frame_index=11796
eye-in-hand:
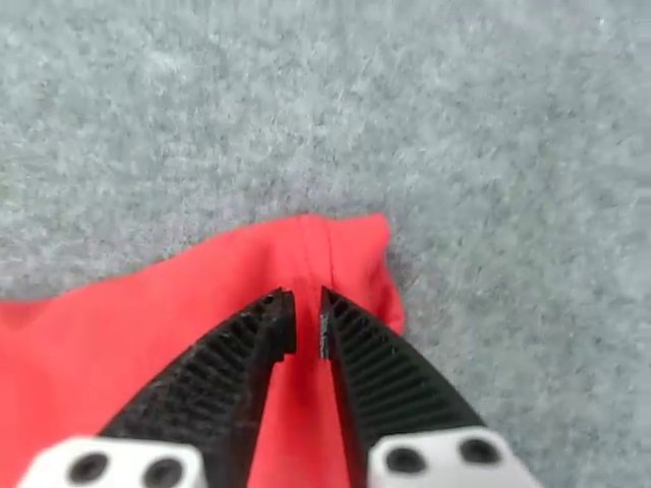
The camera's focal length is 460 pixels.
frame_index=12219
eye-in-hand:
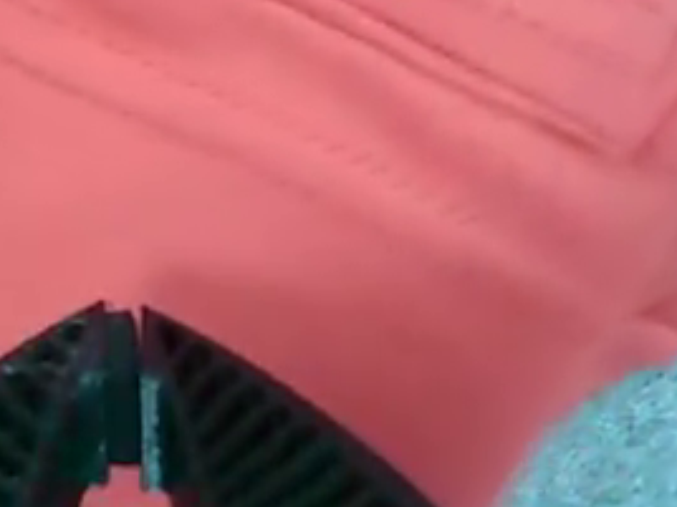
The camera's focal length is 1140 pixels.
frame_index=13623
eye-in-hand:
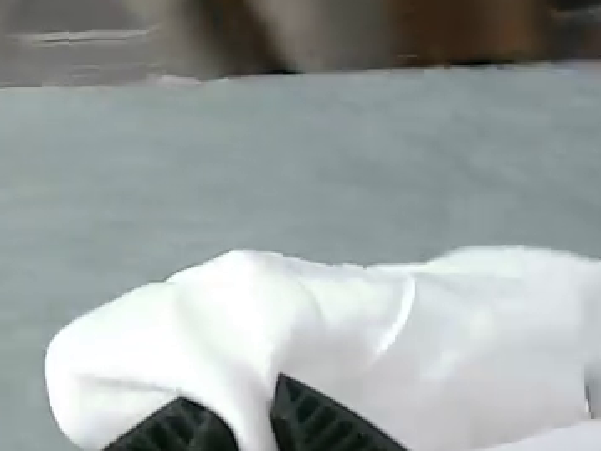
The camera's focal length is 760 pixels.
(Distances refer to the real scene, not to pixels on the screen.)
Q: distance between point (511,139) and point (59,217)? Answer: Looks like 0.245 m.
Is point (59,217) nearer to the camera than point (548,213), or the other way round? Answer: Point (548,213) is closer to the camera.
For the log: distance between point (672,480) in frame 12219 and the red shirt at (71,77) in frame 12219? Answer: Estimated: 0.112 m.
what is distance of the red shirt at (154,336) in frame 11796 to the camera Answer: Estimated at 0.146 m.
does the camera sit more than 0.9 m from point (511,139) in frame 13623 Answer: No
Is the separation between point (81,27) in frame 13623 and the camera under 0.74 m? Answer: No
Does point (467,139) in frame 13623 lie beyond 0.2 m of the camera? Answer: Yes
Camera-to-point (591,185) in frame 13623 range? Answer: Approximately 0.356 m.
